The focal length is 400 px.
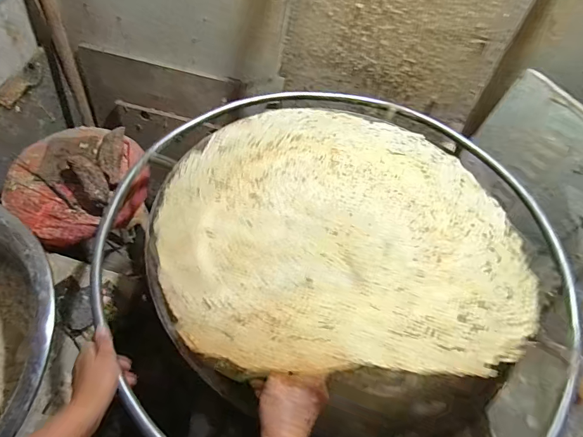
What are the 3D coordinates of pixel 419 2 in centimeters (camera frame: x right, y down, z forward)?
(26.8, -46.2, 87.3)

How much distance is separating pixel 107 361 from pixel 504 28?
929 millimetres

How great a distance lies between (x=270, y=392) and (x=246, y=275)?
0.684ft

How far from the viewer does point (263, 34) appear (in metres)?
1.005

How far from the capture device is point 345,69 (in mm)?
1027

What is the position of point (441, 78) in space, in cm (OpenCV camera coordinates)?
(35.5, -33.6, 99.2)

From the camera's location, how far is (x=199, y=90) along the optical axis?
1196 mm

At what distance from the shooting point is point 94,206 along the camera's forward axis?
0.810 metres

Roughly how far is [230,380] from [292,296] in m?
0.148

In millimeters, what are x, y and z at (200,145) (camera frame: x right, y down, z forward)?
(-187, -149, 793)

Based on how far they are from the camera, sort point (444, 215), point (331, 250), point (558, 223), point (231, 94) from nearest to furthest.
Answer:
point (331, 250), point (444, 215), point (558, 223), point (231, 94)

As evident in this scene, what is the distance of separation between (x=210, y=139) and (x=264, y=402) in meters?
0.525

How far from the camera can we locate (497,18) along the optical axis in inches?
33.89

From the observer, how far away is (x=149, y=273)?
620 mm

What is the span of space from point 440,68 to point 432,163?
282 millimetres

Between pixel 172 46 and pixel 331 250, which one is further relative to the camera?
pixel 172 46

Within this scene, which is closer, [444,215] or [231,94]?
[444,215]

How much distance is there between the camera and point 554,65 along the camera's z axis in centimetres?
89.6

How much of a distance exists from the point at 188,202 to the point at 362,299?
339mm

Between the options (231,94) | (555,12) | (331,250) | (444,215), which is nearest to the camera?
(331,250)

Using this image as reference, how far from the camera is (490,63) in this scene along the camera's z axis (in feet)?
2.869

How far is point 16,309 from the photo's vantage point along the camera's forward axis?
0.725m

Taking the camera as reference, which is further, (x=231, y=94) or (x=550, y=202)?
(x=231, y=94)
